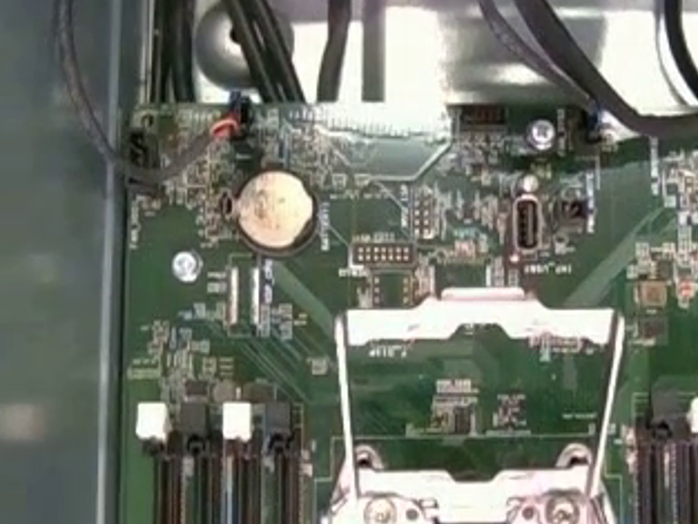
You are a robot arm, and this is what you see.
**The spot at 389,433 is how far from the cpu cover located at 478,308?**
About 40 millimetres, straight-line.

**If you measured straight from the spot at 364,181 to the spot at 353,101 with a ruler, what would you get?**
31 millimetres

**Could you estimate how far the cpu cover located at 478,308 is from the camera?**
I'd estimate 226 millimetres.

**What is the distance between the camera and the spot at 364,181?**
Roughly 240 millimetres from the viewpoint.

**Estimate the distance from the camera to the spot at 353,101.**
It's roughly 259 millimetres from the lens.

